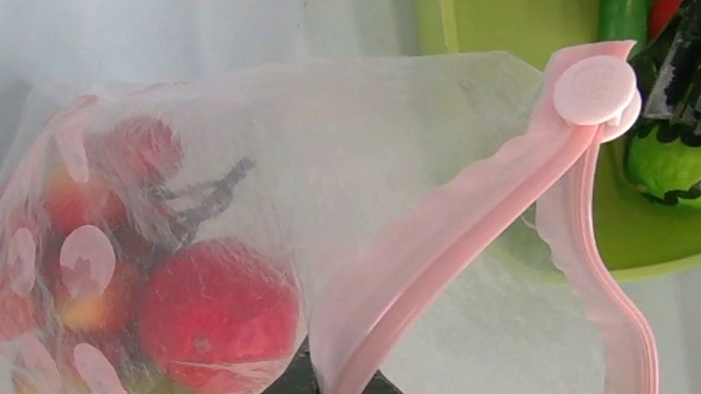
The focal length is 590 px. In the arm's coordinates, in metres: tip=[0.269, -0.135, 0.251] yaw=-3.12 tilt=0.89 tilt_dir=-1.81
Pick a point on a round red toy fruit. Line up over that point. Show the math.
Round red toy fruit: at (205, 331)
Where the gripper would land: (221, 285)
Offset right in the image ≈ -0.020 m
Offset up in the image ≈ -0.016 m
Image right, in the arm's axes = (cos(yaw), sin(yaw)) = (cos(-3.12), sin(-3.12)) = (-1.000, -0.022)
Image up, in the arm's axes = (-sin(yaw), cos(yaw)) = (0.022, -1.000)
Move = offset right * image right + offset up * image up = -0.020 * (-1.000, -0.022) + (-0.016) * (0.022, -1.000) = (0.020, 0.016) m
Goal = tip + move = (0.269, -0.135) + (0.020, 0.016) = (0.289, -0.119) m
Distance to move = sqrt(0.020^2 + 0.016^2) = 0.026 m
Lined up already (within 0.02 m)? 0.026 >= 0.02, so no
